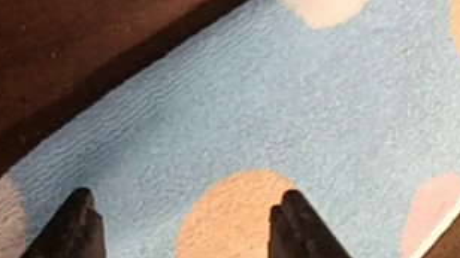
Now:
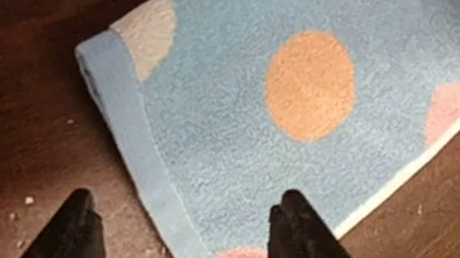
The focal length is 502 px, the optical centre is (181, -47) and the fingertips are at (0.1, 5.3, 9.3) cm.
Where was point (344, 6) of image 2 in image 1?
[288, 128]
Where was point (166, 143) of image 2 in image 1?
out of view
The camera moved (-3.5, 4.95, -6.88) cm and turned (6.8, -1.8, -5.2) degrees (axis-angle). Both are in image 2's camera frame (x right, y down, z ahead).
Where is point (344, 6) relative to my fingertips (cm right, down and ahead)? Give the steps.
Match in image 1: (288, 128)
Lens distortion: significant, but it mostly cancels in the depth
With the camera's turn undone = (288, 128) rotated by (-6.8, 1.8, 5.2) degrees = (291, 210)
Parallax in y = 210 − 6 = 204 px
Pixels from centre = 210 − (-47) = 257 px
Depth = (focal length × move down − pixels from centre × move ahead) / parallax = (502 × 4.95 − 257 × (-6.88)) / 204 = (2484.9 − (-1768.16)) / 204 = 4253.06 / 204 = 20.8 cm
Right of the camera ≈ 7.0 cm
Down from the camera ≈ 2.3 cm
From the fingertips = (right, down, depth) − fingertips = (7.0, 2.3, 20.8) − (0.1, 5.3, 9.3) = (6.9, -3.0, 11.5) cm
Between the fingers? no
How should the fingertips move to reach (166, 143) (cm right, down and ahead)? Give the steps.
Match in image 1: out of view, so can't triangulate
Depth ≈ 16.9 cm
Right of the camera ≈ -0.5 cm
Down from the camera ≈ 6.8 cm
From the fingertips = (right, down, depth) − fingertips = (-0.5, 6.8, 16.9) − (0.1, 5.3, 9.3) = (-0.6, 1.5, 7.6) cm
Between the fingers? no
